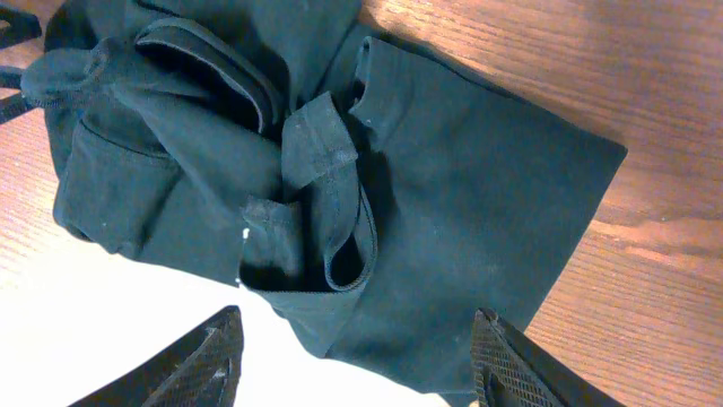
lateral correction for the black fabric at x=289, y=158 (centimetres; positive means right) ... -3.9
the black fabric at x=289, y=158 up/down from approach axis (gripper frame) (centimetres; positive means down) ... -0.8
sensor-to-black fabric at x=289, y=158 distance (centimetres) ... 20.4
